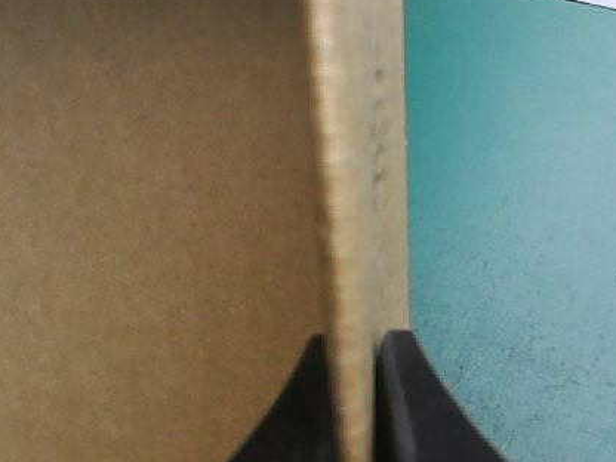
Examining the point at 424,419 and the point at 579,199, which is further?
the point at 579,199

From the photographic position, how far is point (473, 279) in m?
0.48

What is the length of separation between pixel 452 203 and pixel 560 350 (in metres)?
0.12

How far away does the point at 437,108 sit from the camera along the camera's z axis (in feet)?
1.79

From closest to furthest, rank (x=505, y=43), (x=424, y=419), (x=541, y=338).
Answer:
(x=424, y=419), (x=541, y=338), (x=505, y=43)

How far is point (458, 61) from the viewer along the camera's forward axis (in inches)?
22.10

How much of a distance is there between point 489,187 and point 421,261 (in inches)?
2.88

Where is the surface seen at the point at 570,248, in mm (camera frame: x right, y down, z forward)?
(173, 11, 475)

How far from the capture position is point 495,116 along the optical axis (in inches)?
20.93

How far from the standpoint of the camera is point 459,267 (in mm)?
486

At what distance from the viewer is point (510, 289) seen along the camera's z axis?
47.1cm

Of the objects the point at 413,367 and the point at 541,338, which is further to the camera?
the point at 541,338

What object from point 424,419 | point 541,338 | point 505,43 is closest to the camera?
point 424,419

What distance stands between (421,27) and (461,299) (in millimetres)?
237

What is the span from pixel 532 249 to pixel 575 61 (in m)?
0.16

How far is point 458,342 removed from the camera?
1.521ft

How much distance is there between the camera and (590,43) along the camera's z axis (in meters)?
0.54

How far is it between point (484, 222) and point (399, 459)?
42.8cm

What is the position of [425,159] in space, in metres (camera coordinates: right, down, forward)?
(0.086, -0.053, 0.529)

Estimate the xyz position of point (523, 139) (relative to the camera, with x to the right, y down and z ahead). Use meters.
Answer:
(0.155, -0.066, 0.518)

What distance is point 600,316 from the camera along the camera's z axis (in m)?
0.45

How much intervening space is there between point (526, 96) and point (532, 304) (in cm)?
16.4
